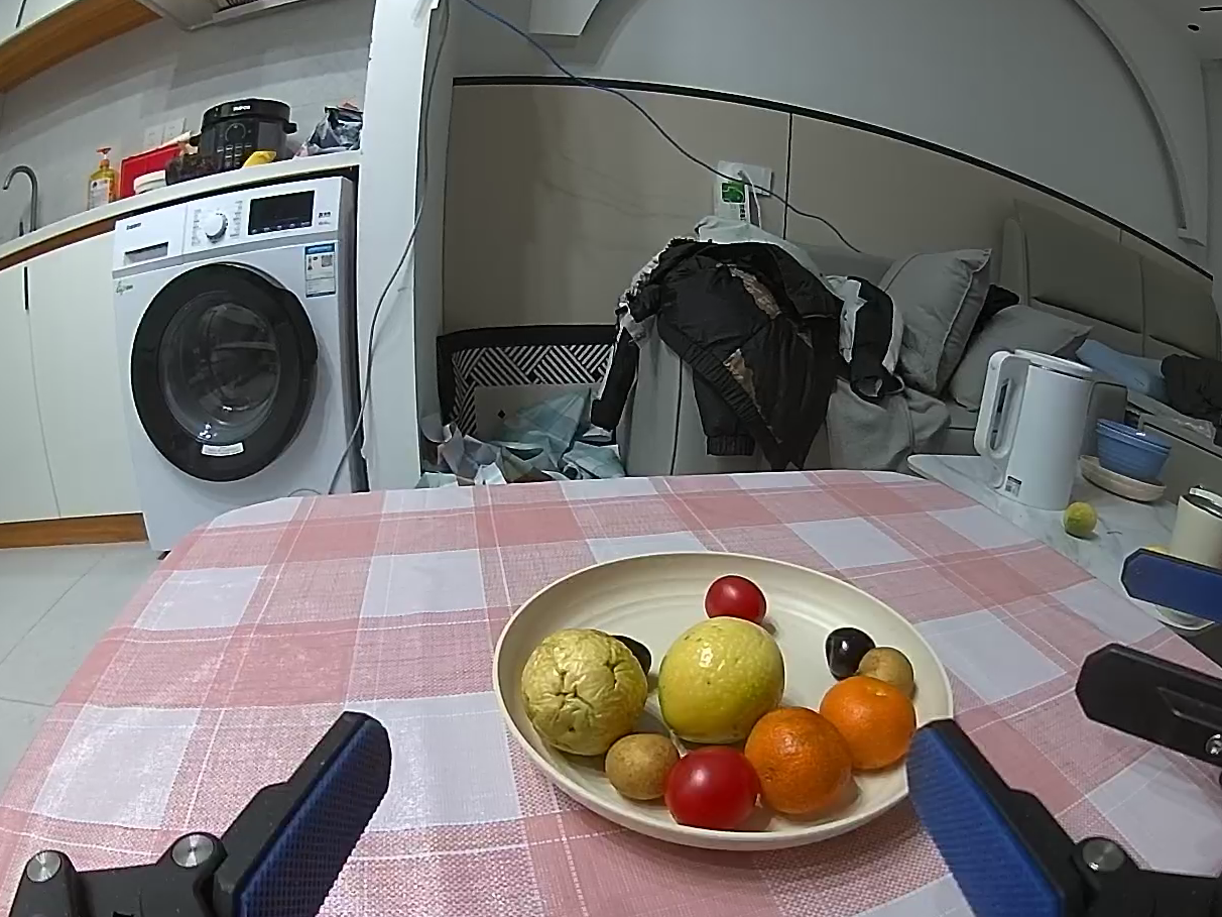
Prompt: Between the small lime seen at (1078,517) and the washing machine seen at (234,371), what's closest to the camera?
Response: Of the small lime seen at (1078,517) and the washing machine seen at (234,371), the lower depth value goes to the small lime.

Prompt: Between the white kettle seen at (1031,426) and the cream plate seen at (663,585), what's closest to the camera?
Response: Of the white kettle seen at (1031,426) and the cream plate seen at (663,585), the lower depth value goes to the cream plate.

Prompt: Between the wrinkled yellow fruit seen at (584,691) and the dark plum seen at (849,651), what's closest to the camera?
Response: Of the wrinkled yellow fruit seen at (584,691) and the dark plum seen at (849,651), the lower depth value goes to the wrinkled yellow fruit.

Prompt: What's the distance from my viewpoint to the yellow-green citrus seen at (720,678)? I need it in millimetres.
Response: Measured from the camera, the yellow-green citrus seen at (720,678) is 219 millimetres away.

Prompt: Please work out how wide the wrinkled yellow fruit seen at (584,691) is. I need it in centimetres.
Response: The breadth of the wrinkled yellow fruit seen at (584,691) is about 4.7 centimetres.

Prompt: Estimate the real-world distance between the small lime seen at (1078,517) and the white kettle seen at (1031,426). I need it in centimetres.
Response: The 3D distance between the small lime seen at (1078,517) and the white kettle seen at (1031,426) comes to 16.2 centimetres.

